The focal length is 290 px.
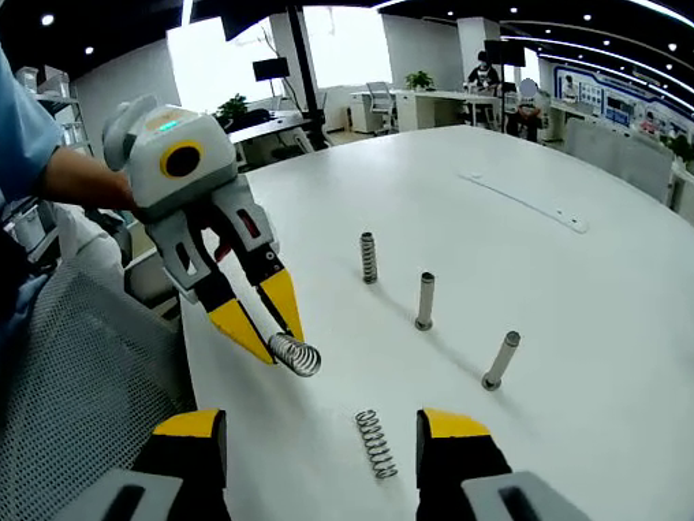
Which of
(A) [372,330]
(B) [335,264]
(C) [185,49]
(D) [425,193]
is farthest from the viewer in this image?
(C) [185,49]

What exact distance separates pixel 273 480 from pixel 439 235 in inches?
13.57

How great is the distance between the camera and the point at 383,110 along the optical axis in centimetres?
377.7

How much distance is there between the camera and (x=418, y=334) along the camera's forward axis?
25.2cm

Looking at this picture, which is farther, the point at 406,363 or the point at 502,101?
the point at 502,101

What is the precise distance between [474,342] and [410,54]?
559.4cm

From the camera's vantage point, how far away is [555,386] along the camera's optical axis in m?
0.18

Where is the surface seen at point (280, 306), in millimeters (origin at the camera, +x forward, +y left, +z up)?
(171, 40, -28)

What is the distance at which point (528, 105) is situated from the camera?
10.359 ft

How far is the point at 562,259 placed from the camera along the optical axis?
31.3 cm

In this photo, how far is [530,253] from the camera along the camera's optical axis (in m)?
0.33

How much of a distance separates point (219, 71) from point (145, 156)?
4529 millimetres

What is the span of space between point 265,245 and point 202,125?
88mm

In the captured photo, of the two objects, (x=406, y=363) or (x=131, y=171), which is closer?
(x=131, y=171)

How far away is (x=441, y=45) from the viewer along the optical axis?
13.929 feet

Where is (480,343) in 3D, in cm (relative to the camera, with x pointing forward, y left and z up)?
(23.3, -12.2, -7.3)

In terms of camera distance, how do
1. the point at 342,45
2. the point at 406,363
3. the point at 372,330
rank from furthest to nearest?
the point at 342,45 → the point at 372,330 → the point at 406,363

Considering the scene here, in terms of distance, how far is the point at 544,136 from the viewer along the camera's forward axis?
3347 mm

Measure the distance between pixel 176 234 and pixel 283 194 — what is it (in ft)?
1.38

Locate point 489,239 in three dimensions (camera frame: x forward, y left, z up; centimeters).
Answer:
(36.4, -19.8, 3.0)

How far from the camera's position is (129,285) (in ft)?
2.65

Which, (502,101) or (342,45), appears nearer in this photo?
(502,101)

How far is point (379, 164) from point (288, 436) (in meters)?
0.62
